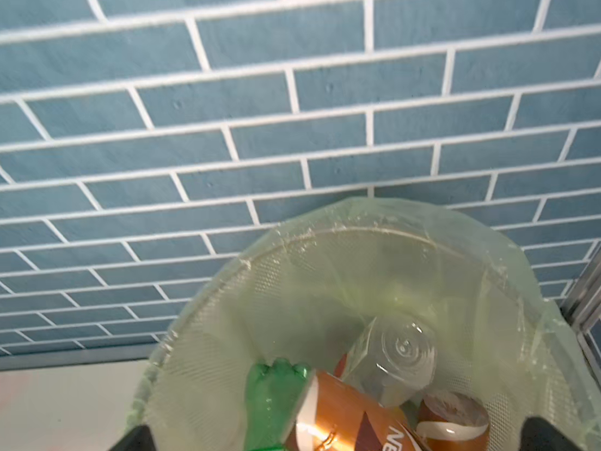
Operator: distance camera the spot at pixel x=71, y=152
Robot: About 0.352 m.
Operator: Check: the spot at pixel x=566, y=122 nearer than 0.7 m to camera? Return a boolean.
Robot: True
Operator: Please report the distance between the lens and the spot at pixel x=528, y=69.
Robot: About 0.283 m.
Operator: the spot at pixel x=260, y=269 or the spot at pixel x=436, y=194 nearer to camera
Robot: The spot at pixel x=260, y=269.
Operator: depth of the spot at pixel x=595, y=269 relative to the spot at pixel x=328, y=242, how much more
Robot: About 0.154 m.
